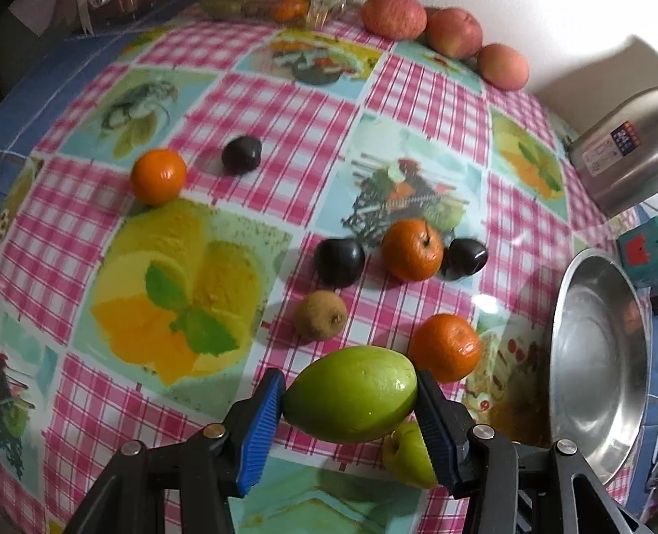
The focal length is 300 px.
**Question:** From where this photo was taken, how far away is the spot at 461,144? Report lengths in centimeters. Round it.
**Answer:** 23 centimeters

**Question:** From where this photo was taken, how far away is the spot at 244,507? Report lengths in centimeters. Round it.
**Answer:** 12 centimeters

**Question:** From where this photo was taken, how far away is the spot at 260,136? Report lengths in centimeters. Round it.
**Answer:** 20 centimeters

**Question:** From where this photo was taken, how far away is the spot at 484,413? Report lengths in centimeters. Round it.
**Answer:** 16 centimeters

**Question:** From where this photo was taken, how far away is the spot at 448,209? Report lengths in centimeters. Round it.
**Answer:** 21 centimeters

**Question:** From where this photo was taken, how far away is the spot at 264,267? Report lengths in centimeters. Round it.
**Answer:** 17 centimeters

